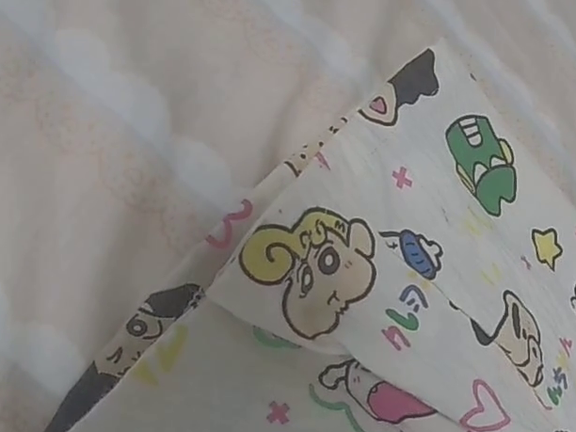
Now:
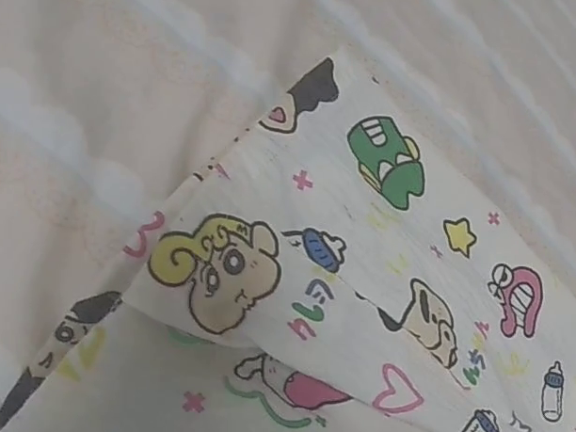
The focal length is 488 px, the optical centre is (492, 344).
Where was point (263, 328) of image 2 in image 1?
[356, 335]
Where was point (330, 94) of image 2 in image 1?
[431, 87]
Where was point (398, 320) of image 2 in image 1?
[490, 333]
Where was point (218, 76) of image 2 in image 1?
[313, 58]
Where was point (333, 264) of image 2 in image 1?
[429, 269]
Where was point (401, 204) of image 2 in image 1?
[494, 210]
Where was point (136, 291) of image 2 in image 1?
[222, 286]
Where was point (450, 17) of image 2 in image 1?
[543, 17]
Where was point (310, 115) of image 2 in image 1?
[410, 108]
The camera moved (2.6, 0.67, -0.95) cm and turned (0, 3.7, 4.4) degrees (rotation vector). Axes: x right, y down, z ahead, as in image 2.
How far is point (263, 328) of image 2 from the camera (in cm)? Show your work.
Match in image 1: (356, 335)
Lens distortion: too large to triangulate
Depth by eye: about 15.8 cm
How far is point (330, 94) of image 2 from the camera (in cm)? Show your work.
Match in image 1: (431, 87)
Lens distortion: too large to triangulate
Depth by eye: about 20.1 cm
